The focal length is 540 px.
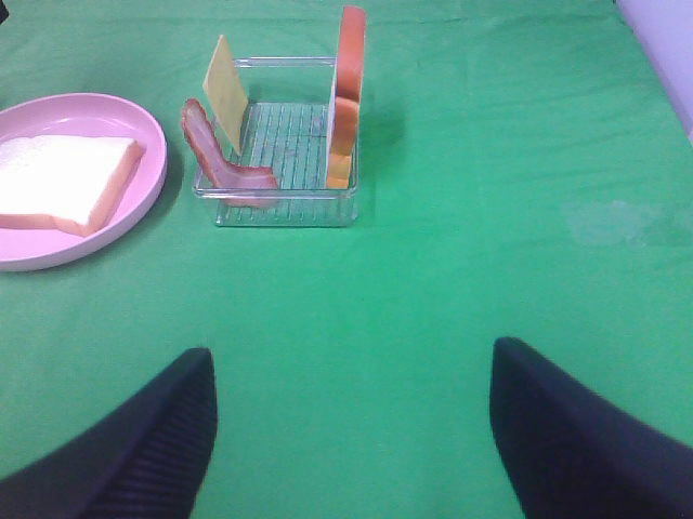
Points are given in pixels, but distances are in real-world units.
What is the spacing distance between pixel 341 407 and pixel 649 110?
433mm

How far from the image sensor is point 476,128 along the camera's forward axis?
539 millimetres

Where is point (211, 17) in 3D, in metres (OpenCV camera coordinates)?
(-0.166, -0.275, 0.672)

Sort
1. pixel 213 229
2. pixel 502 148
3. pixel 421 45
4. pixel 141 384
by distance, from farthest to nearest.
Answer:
pixel 421 45, pixel 502 148, pixel 213 229, pixel 141 384

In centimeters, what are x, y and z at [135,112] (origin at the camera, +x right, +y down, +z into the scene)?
(-20.4, -12.4, 52.8)

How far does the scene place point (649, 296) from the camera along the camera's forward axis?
1.353ft

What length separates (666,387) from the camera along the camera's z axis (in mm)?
367

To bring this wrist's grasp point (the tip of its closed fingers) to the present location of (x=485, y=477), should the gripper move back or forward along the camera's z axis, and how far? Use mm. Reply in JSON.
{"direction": "forward", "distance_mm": 213}

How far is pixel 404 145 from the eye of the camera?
0.53 meters

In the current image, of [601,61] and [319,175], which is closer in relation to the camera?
[319,175]

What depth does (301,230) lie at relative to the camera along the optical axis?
1.511 feet

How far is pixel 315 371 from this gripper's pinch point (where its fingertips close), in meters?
0.27

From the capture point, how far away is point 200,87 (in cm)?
58.7

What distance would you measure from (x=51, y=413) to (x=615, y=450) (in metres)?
0.38

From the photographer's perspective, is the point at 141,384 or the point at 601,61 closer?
the point at 141,384

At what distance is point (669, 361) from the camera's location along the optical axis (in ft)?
1.24

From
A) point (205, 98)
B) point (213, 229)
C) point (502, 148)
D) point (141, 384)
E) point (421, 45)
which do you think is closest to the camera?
point (141, 384)

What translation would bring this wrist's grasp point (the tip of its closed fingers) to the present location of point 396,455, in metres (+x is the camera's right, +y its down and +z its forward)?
(0.031, 0.104, 0.222)

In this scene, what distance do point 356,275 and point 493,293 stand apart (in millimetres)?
106

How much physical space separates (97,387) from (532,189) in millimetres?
383

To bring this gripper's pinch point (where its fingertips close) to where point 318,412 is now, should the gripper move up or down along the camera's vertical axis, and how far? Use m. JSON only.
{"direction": "down", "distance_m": 0.083}

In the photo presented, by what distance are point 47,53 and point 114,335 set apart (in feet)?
1.32

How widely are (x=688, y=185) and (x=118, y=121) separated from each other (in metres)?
0.54

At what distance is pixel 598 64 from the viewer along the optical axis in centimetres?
60.0

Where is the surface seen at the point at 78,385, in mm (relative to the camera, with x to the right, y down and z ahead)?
(-185, 100, 377)

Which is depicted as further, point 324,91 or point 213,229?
point 324,91

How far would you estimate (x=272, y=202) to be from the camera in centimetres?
45.7
